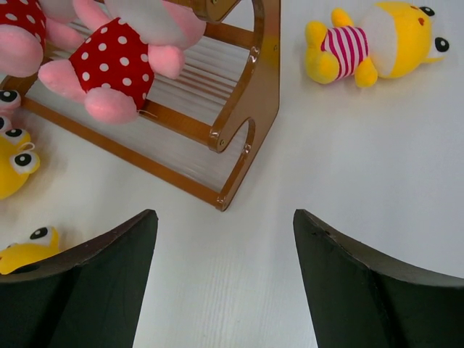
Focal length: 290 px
**Sweeping your eyes across from the right edge, would the pink stuffed toy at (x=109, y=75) be seen before or after the midpoint?
1) before 2) after**
2)

**Going to the pink stuffed toy and then back again, does the gripper move rightward first, in the camera's view?
1) yes 2) no**
2)

**If the red white-dotted outfit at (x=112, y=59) gets towed away from the middle of the image, which side goes first, left or right?
1) right 2) left**
2)

